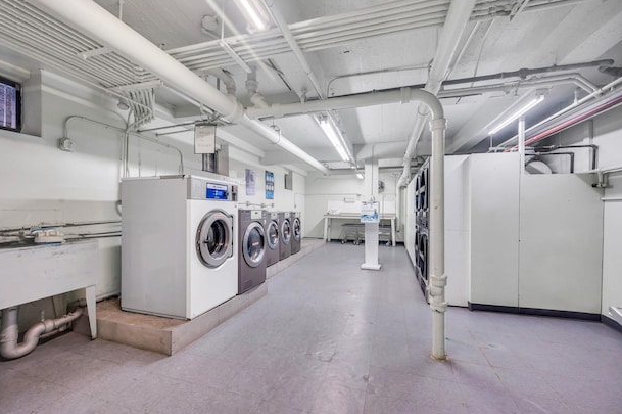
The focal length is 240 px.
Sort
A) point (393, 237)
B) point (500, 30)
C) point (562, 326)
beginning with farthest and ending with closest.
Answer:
point (393, 237) > point (562, 326) > point (500, 30)

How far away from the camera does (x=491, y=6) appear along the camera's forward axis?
4.75 feet

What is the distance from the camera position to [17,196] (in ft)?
6.80

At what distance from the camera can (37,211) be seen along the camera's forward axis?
7.18ft

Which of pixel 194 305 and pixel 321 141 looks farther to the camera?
pixel 321 141

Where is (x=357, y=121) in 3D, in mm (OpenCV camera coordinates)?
(821, -1518, 4284)

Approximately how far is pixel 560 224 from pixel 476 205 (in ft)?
2.96

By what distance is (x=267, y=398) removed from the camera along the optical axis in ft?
5.18

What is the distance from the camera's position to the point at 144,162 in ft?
10.4

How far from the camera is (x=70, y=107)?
96.4 inches

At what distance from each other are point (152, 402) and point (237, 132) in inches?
163

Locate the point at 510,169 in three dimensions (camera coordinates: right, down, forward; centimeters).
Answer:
(243, -46, 301)

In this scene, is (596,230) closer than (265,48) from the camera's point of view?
No

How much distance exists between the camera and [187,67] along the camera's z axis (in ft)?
6.42

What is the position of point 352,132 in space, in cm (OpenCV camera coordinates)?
(83, -150, 488)

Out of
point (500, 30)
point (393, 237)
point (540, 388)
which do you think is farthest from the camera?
point (393, 237)

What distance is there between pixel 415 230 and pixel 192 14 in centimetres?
485

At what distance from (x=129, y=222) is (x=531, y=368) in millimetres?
3806

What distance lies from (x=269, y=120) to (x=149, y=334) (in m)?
3.08

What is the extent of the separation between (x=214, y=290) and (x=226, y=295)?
0.22 meters

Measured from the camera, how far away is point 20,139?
2.10 meters

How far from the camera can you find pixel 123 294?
7.97ft
